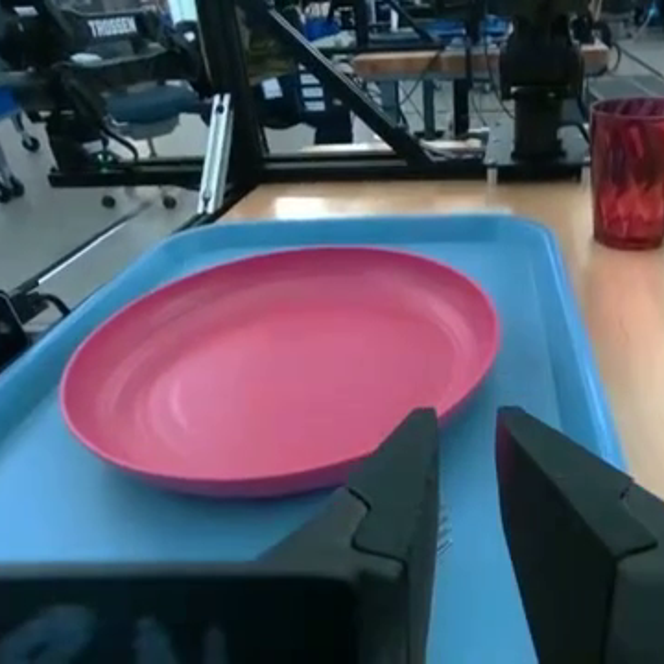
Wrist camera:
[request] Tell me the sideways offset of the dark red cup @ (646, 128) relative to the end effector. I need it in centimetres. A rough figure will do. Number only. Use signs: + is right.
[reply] 16
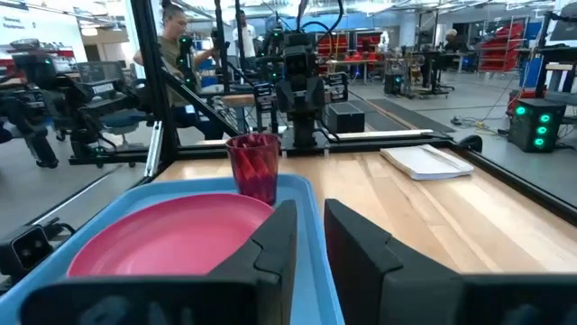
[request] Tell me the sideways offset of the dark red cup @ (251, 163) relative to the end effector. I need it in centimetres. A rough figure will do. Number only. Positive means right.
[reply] -7
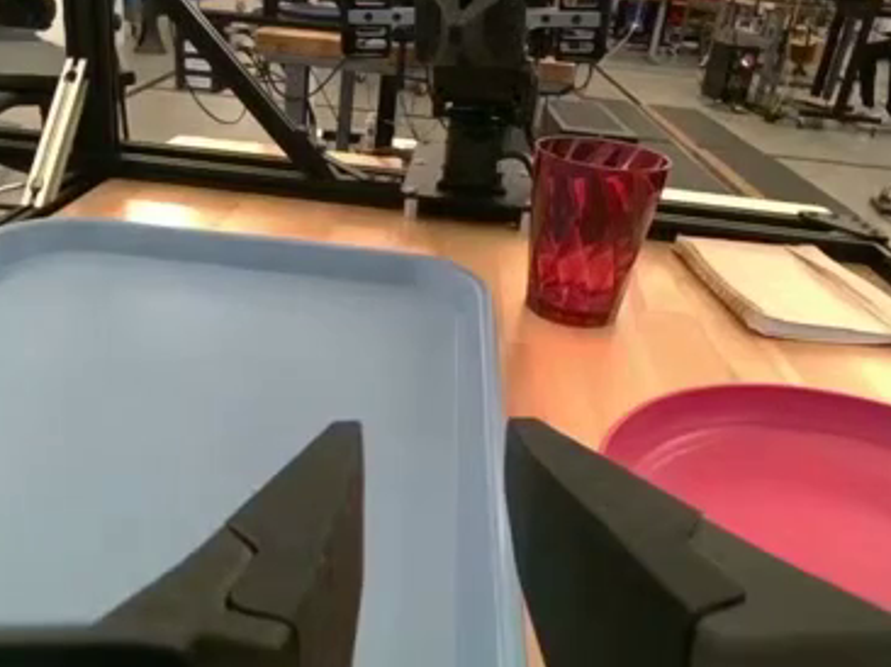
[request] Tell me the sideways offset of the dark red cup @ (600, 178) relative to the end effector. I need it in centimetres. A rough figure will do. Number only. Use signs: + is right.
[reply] 13
